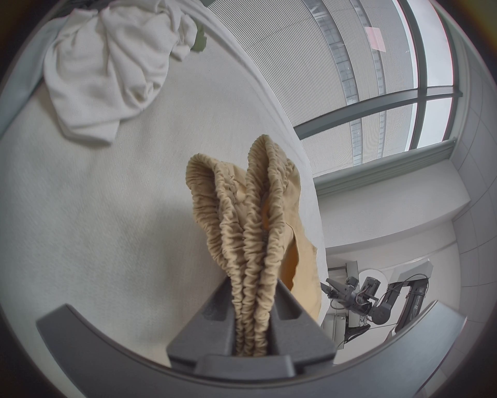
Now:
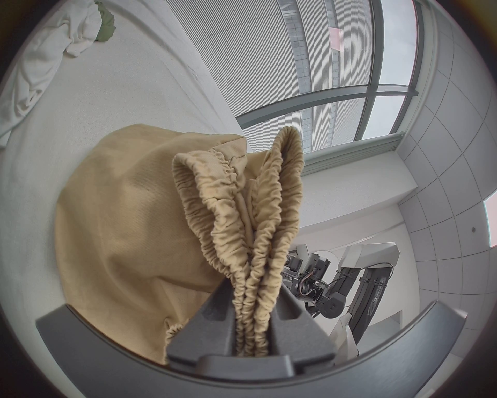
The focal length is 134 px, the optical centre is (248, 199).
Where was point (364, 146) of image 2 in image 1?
[417, 156]
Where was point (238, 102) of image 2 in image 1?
[291, 116]
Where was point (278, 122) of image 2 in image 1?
[331, 133]
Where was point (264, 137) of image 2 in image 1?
[319, 149]
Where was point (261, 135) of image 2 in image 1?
[316, 146]
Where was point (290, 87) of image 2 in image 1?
[341, 99]
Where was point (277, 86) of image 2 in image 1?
[329, 99]
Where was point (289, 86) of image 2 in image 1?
[340, 97]
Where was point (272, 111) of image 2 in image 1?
[325, 124]
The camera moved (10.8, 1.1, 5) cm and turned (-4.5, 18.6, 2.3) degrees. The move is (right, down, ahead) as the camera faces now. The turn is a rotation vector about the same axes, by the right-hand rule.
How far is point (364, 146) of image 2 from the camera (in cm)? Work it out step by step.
Same point in image 1: (417, 156)
Lens distortion: too large to triangulate
Depth by eye ≈ 146.3 cm
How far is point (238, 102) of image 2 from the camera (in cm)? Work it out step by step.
Same point in image 1: (291, 116)
Lens distortion: too large to triangulate
Depth by eye ≈ 105.7 cm
